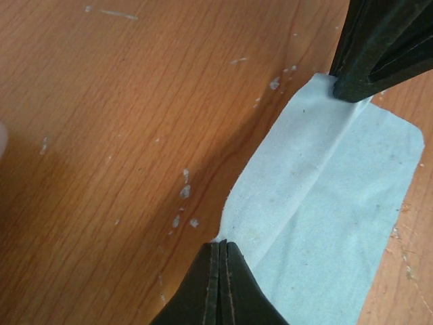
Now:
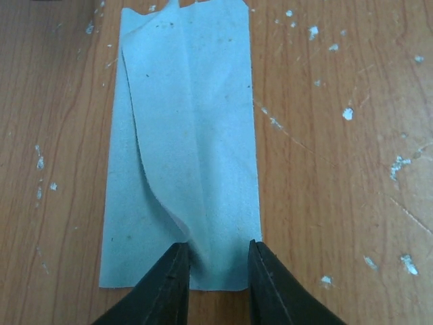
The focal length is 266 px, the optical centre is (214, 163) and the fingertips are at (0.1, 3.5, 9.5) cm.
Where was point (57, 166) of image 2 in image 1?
[204, 204]
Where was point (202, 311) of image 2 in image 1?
out of view
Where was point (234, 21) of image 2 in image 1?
[410, 150]
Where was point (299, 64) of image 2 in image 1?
out of view
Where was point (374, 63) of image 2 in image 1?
out of view
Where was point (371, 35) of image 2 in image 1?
out of view
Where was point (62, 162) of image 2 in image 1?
[210, 203]
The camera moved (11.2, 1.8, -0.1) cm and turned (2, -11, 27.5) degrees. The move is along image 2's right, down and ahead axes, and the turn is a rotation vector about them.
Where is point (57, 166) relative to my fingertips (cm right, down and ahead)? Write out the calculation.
Match in image 1: (204, 204)
Lens distortion: small
Corrected for the turn = (204, 204) rotated by (-2, 11, -27.5) degrees = (276, 202)
Disparity in x = 276 - 57 = 219 px
Pixels from centre = 276 - 214 = 62 px
Depth = (focal length · move right - pixels from centre · move ahead) / disparity = (266 · 11.2 - 62 · (-0.1)) / 219 = (2979.2 - (-6.2)) / 219 = 2985.4 / 219 = 13.6 cm
Right of the camera = (x - centre x) · depth / focal length = (57 - 214) · 13.6 / 266 = -8.0 cm
Down from the camera = (y - centre y) · depth / focal length = (166 - 163) · 13.6 / 266 = 0.2 cm
From the fingertips = (right, down, depth) - fingertips = (-8.0, 0.2, 13.6) - (0.1, 3.5, 9.5) = (-8.1, -3.3, 4.1) cm
Would closing now pinch that exact spot? no
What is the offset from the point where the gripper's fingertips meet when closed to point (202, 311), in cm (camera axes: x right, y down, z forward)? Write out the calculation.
Match in image 1: out of view, so can't triangulate
Depth by eye ≈ 10.1 cm
Right of the camera = (x - centre x) · depth / focal length = (202 - 214) · 10.1 / 266 = -0.5 cm
Down from the camera = (y - centre y) · depth / focal length = (311 - 163) · 10.1 / 266 = 5.6 cm
From the fingertips = (right, down, depth) - fingertips = (-0.5, 5.6, 10.1) - (0.1, 3.5, 9.5) = (-0.6, 2.1, 0.6) cm
Would closing now pinch that exact spot? no
